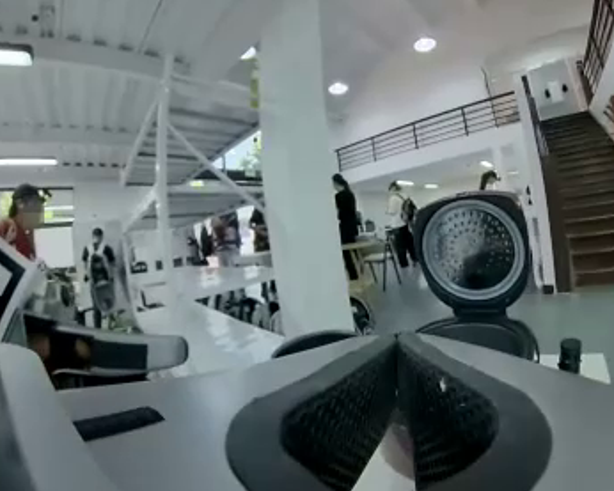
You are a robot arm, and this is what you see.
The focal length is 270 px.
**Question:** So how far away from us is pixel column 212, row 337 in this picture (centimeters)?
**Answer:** 179.3 centimeters

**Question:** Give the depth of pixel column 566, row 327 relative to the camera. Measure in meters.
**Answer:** 1.328 meters

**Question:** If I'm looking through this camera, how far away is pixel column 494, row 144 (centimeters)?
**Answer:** 453.3 centimeters

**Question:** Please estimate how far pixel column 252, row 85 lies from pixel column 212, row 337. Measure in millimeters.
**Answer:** 1519 millimeters

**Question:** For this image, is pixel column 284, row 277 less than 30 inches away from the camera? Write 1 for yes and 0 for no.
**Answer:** 0

